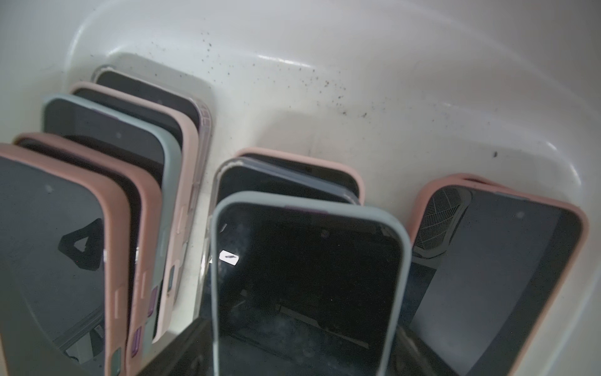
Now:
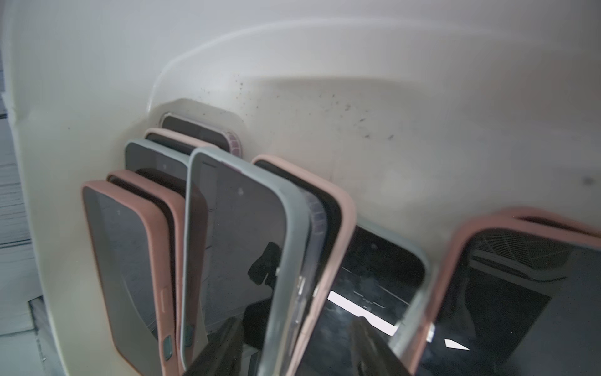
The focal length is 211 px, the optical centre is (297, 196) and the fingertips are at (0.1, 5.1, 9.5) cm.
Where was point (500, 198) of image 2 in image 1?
[443, 168]
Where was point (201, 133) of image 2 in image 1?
[159, 96]
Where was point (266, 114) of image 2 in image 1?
[239, 82]
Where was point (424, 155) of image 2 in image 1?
[391, 132]
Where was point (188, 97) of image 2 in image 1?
[132, 52]
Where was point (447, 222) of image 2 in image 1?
[407, 189]
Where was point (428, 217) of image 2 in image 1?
[394, 185]
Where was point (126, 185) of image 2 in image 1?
[56, 153]
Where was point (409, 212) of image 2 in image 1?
[379, 182]
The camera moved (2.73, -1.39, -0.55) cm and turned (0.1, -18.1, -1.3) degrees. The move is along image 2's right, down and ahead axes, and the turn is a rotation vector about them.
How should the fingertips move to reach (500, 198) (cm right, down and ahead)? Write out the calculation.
In image 1: (443, 168)
Lens distortion: small
With the camera's turn undone = (443, 168) rotated by (-0.1, 18.1, 1.3) degrees = (576, 164)
Shift in x = 576 - 500 = 76 px
Pixels from centre = 576 - 297 = 279 px
Depth = (focal length × move right - pixels from centre × move ahead) / shift = (211 × 2.73 - 279 × (-0.55)) / 76 = (576.03 - (-153.45)) / 76 = 729.48 / 76 = 9.6 cm
Right of the camera = (x - centre x) × depth / focal length = (500 - 297) × 9.6 / 211 = 9.2 cm
Down from the camera = (y - centre y) × depth / focal length = (198 - 196) × 9.6 / 211 = 0.1 cm
From the fingertips = (right, down, depth) - fingertips = (9.2, 0.1, 9.6) - (0.1, 5.1, 9.5) = (9.1, -5.0, 0.1) cm
If I closed now, would that point be between the fingertips? no
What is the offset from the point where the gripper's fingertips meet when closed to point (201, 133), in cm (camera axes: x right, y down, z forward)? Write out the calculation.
In image 1: (159, 96)
Lens distortion: small
With the camera's turn undone = (159, 96) rotated by (-0.1, 18.1, 1.3) degrees = (242, 108)
Shift in x = 242 - 201 = 41 px
Pixels from centre = 242 - 297 = -55 px
Depth = (focal length × move right - pixels from centre × move ahead) / shift = (211 × 2.73 - (-55) × (-0.55)) / 41 = (576.03 - 30.25) / 41 = 545.78 / 41 = 13.3 cm
Right of the camera ≈ -6.1 cm
Down from the camera ≈ -3.7 cm
From the fingertips = (right, down, depth) - fingertips = (-6.1, -3.7, 13.3) - (0.1, 5.1, 9.5) = (-6.2, -8.8, 3.8) cm
If I closed now, would that point be between the fingertips? no
